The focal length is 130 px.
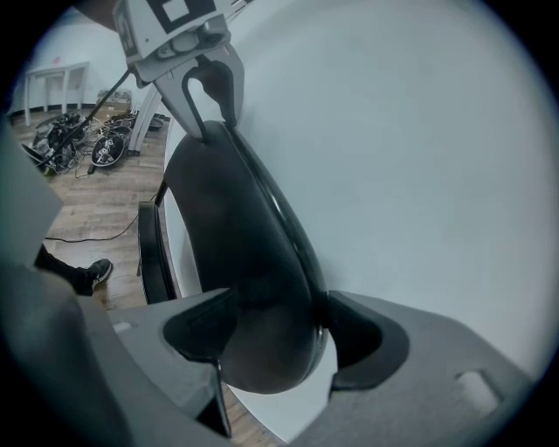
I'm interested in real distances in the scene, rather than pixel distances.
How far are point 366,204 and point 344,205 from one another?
0.060ft

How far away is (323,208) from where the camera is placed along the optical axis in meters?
0.118

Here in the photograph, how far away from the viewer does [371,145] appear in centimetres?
8.7

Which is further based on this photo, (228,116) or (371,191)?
(228,116)

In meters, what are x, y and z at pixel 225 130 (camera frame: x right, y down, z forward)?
(-0.058, -0.100, 0.116)

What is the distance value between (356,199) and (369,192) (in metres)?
0.012

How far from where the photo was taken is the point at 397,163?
0.078 meters

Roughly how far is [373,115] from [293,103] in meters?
0.093

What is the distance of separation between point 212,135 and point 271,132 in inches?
2.78

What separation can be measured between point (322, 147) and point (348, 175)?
0.121 ft

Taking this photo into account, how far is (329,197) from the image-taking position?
114 mm

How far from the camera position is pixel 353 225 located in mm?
104

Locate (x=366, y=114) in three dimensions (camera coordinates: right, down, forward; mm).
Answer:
(76, -97, 83)

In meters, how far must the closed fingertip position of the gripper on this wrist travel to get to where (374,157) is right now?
0.138

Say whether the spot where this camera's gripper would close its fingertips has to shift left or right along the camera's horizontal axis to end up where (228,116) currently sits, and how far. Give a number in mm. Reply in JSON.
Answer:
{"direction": "left", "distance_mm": 60}

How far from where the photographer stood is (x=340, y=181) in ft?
0.349

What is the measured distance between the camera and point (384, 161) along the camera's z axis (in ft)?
0.274

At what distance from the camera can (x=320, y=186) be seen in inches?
4.60

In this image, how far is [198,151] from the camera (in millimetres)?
132

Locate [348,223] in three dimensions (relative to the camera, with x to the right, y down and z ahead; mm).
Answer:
(59, -1, 106)

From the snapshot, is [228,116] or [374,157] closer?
[374,157]

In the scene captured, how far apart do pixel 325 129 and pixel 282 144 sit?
50 mm

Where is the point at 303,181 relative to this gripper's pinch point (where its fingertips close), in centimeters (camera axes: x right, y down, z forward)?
(3.0, -9.6, 2.0)
